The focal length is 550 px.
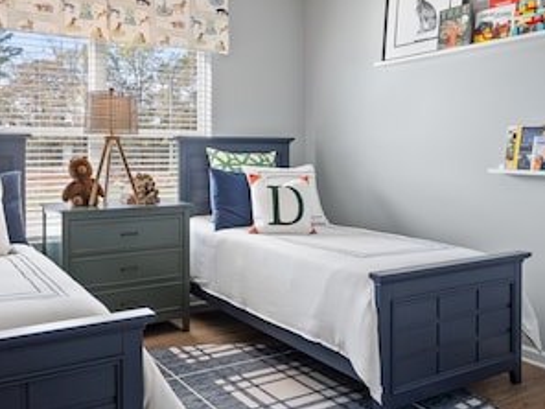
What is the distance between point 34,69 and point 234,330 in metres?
2.09

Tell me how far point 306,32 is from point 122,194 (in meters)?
2.07

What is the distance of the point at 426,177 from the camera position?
369 centimetres

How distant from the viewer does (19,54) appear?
10.4 ft

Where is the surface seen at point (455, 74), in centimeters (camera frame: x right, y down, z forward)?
(110, -81, 345)

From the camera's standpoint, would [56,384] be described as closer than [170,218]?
Yes

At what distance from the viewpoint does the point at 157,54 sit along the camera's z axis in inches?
147

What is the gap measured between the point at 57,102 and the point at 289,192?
1.59 meters

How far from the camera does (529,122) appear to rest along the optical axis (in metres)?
3.14

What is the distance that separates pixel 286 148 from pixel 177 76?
3.44 ft

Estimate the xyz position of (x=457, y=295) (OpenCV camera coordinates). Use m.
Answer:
(0.79, 0.39, 2.55)

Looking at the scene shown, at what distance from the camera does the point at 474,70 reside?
3357 mm

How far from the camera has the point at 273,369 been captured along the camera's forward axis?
2.93 meters

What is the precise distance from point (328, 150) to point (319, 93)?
47cm

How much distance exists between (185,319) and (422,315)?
1.56 metres

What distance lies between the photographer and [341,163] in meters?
4.28

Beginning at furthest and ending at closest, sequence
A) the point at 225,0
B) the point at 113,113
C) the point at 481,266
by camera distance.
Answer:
the point at 225,0 → the point at 113,113 → the point at 481,266

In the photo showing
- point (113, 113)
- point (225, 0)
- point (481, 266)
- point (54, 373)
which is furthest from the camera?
point (225, 0)

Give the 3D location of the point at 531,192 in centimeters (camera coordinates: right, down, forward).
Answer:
(137, -8, 316)

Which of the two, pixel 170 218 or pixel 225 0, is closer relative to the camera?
pixel 170 218

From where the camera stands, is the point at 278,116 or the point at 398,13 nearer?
the point at 398,13

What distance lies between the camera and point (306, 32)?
14.7ft

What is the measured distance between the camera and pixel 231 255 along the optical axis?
326 cm
